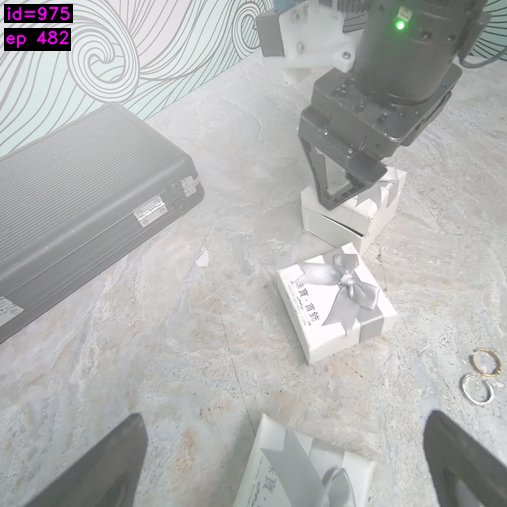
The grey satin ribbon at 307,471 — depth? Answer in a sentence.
From the lens, the grey satin ribbon at 307,471 is about 164 mm away.
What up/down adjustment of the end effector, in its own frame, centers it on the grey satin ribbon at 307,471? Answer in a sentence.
Looking through the wrist camera, the vertical separation between the gripper's forward line and the grey satin ribbon at 307,471 is 89 mm down.
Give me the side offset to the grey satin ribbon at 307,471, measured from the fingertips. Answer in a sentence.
The horizontal offset in the image from the tool tip to the grey satin ribbon at 307,471 is 13 mm to the right.
